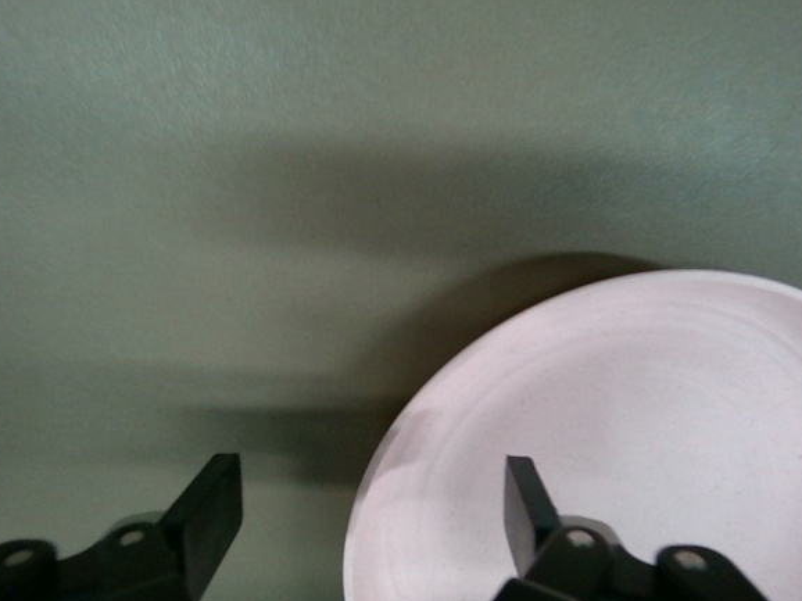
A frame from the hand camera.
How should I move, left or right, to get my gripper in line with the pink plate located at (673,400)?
right
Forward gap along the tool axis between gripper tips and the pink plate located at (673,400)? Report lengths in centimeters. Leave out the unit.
1.1
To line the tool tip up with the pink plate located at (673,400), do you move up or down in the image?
up
